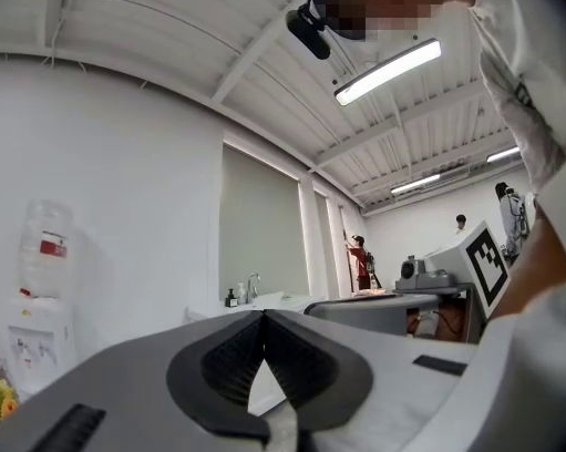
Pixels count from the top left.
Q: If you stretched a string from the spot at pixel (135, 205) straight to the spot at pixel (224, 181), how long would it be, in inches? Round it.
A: I get 36 in.
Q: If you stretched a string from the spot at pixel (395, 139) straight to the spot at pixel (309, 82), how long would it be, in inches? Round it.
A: I get 75 in.
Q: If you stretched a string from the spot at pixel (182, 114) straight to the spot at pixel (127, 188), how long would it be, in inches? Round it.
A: I get 39 in.
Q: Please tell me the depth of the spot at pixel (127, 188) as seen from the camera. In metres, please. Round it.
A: Estimated at 0.87 m.
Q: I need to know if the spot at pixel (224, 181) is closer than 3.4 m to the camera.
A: yes
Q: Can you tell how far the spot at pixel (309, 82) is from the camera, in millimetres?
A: Estimated at 1575 mm.
